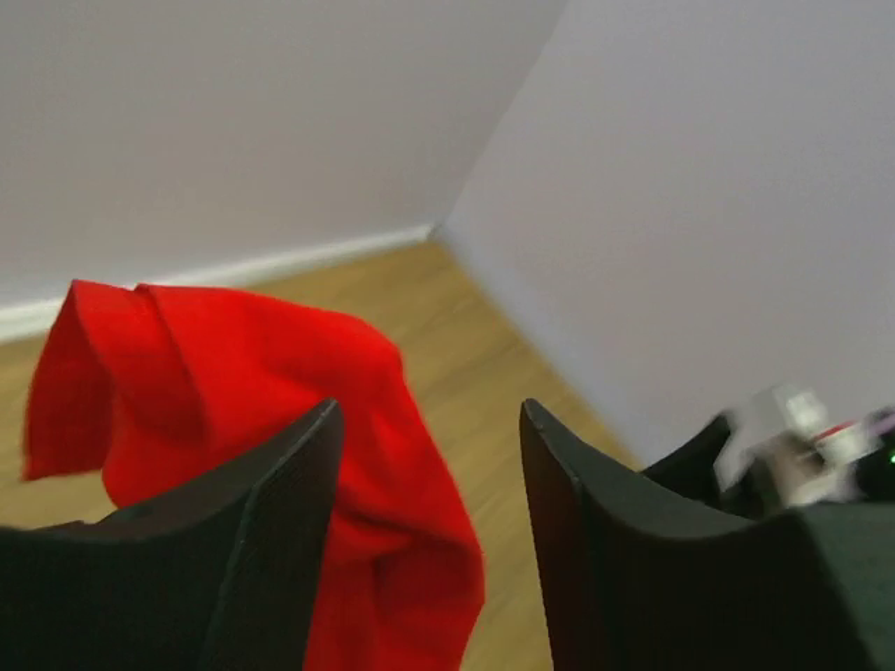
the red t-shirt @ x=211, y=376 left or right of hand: left
